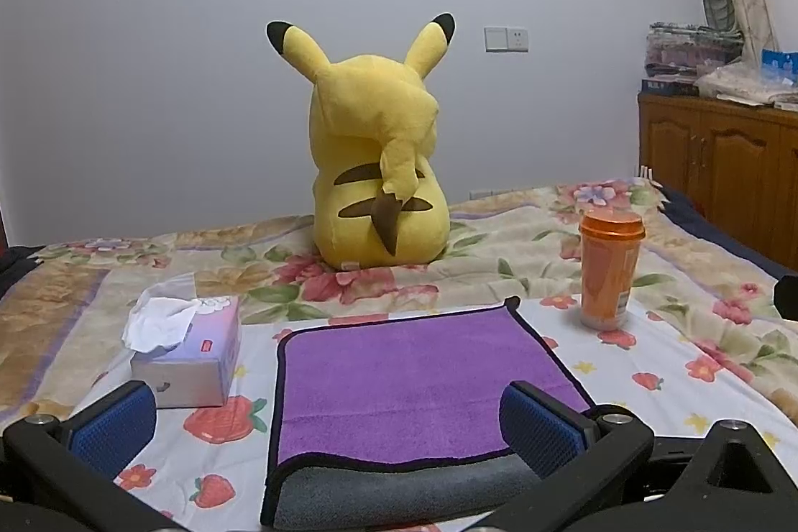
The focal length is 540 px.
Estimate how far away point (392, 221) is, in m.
0.831
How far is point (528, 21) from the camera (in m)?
1.723
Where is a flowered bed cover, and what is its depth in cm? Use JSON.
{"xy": [40, 349], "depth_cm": 62.9}
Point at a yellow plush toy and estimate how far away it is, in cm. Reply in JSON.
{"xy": [380, 203], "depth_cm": 82.3}
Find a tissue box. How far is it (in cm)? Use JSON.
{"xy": [188, 375], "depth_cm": 48.9}
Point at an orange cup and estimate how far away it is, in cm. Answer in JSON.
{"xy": [612, 233], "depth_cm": 54.1}
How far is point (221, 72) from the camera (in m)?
1.722
